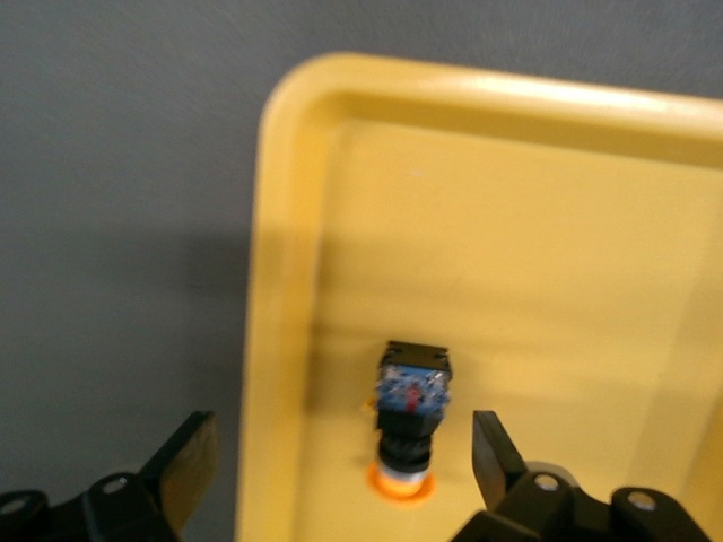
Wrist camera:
What's the distance from my viewpoint to point (647, 195)?
Roughly 8.0 in
Next, the distance between point (647, 195) and point (417, 133).
Roughly 4.4 in
Guess how far point (268, 96) is from the lens.
Roughly 8.4 in
Point (513, 18) vs point (45, 353): is the first one farther from the camera? (Y/N)
N
Which one is less deep in the scene, point (417, 133) or point (172, 382)?
Point (417, 133)
Calculate the distance from point (172, 382) to point (268, 96).
Roughly 6.9 in
Find the depth of point (599, 79).
Roughly 7.6 in
